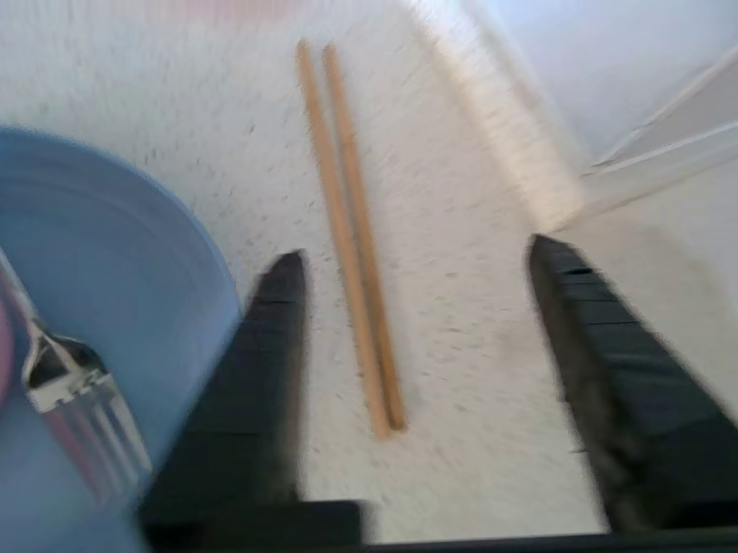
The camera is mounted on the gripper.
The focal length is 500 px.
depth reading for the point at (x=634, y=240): 32 cm
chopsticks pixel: (x=353, y=238)
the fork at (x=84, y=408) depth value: 20 cm
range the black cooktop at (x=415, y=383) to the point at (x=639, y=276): not in view
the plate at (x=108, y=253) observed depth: 22 cm
